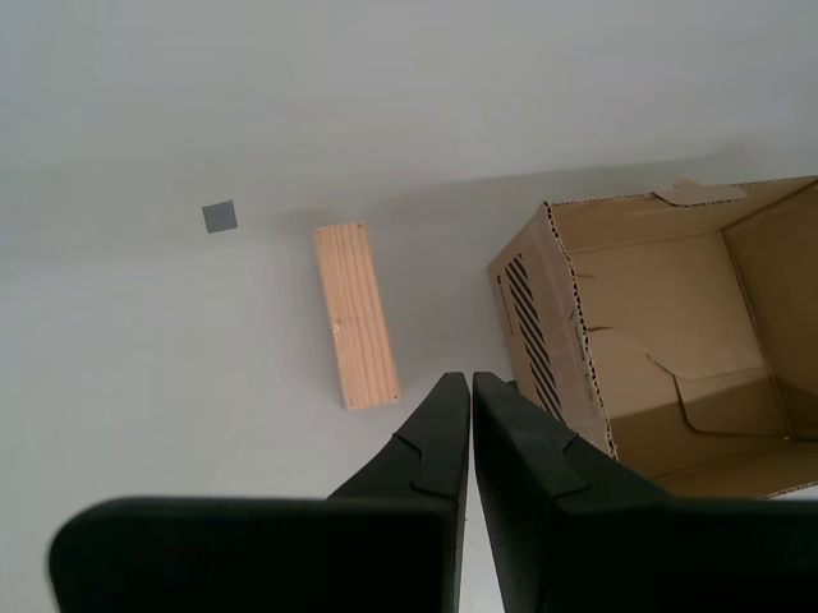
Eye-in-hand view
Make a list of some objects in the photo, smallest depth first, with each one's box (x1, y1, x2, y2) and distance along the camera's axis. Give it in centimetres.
1. wooden block: [316, 223, 400, 410], 32.1 cm
2. small gray square: [202, 201, 238, 234], 38.7 cm
3. cardboard box: [490, 178, 818, 497], 42.3 cm

